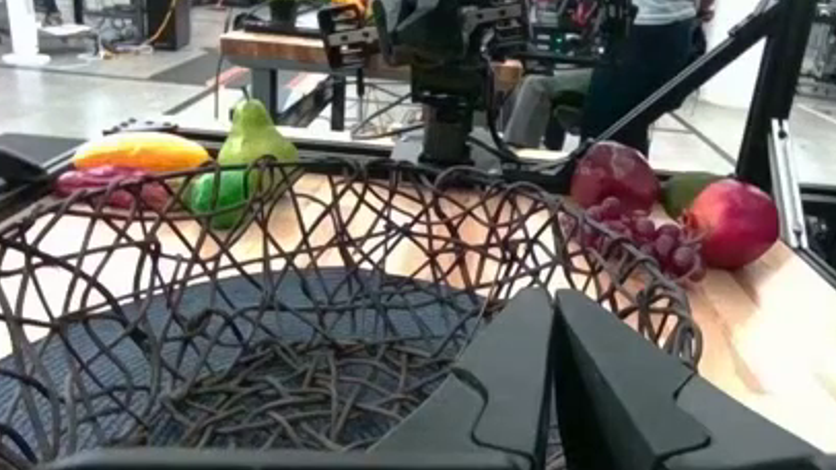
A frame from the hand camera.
The red fruit near (732,217) lies at roughly five hundred eighty-seven millimetres from the camera.
The real-world width of the red fruit near (732,217) is close to seventy-five millimetres.
